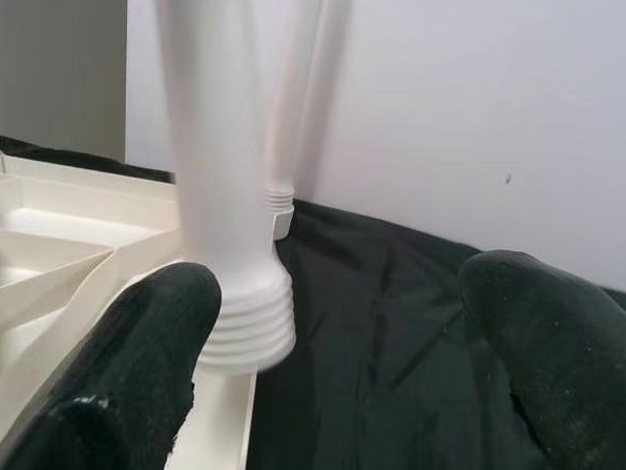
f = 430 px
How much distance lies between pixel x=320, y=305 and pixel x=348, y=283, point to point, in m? 0.057 m
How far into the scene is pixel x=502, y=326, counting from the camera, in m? 0.085 m
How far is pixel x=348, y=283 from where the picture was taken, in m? 0.402 m
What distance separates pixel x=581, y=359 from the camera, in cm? 6.6 cm
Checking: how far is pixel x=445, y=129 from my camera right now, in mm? 466 mm
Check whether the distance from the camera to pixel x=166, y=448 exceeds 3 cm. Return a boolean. True
